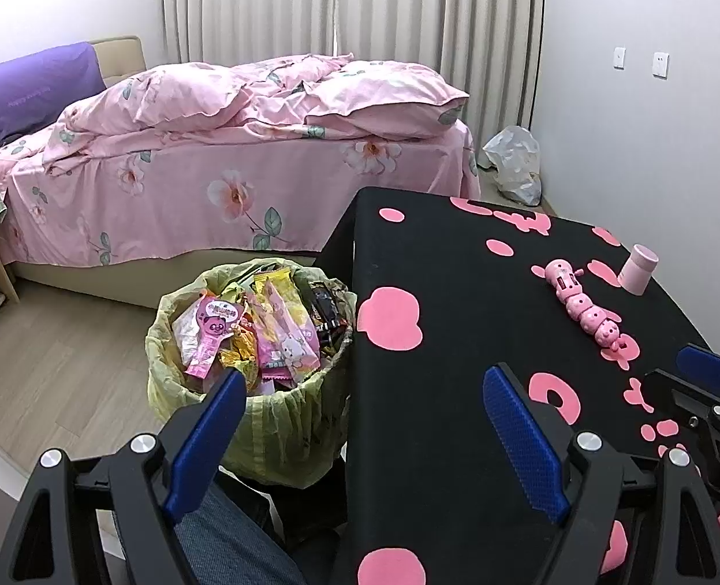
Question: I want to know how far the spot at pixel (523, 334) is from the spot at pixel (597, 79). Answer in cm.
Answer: 155.2cm

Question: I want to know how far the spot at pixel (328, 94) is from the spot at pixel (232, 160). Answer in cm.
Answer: 24.2cm

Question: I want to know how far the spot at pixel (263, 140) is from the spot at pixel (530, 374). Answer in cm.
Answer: 62.5cm

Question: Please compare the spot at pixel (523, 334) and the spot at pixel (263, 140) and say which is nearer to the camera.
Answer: the spot at pixel (523, 334)

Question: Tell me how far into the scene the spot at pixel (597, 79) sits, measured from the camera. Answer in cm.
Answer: 111.1cm

